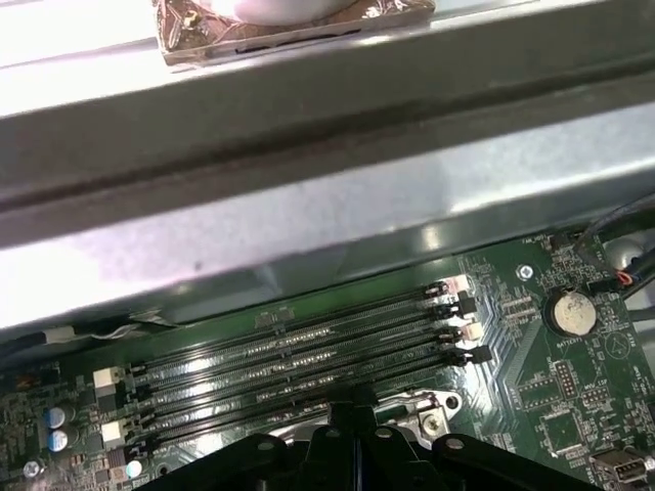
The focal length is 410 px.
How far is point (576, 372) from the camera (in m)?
0.188
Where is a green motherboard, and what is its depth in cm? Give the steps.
Pixel: (158, 401)
Edge pixels: (46, 363), (645, 361)
Apparent span = √((645 - 46)² + (363 - 361)²) = 599 px
Actual span ≈ 27.6 cm
Distance from the camera = focal length × actual span / apparent span = 410 × 27.6 / 599 = 18.9 cm
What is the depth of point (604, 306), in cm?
19.5
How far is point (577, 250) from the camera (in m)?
0.199
